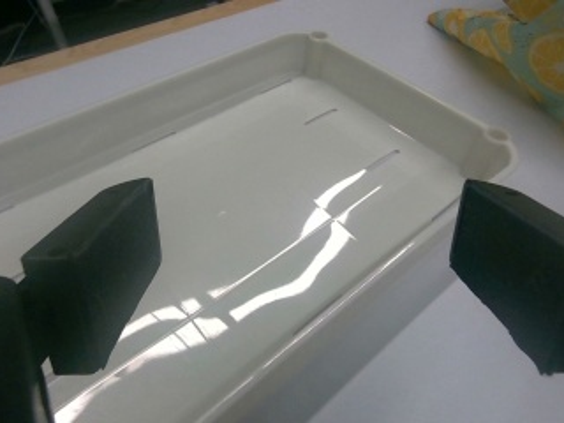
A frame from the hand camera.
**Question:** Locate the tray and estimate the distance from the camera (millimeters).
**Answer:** (367,282), 176 millimetres

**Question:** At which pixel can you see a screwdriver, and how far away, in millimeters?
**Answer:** Not in the image

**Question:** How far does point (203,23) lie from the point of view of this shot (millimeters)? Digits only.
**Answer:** 419

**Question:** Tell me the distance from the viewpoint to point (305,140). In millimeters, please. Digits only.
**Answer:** 288

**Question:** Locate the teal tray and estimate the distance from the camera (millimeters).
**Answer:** Teal tray not visible

